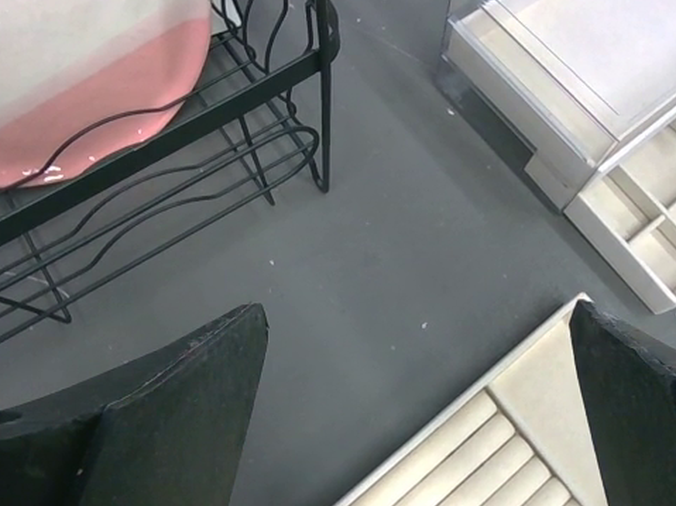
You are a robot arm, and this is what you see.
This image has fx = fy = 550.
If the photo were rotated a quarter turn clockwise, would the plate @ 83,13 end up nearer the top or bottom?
Top

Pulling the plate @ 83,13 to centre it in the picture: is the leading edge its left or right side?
Right

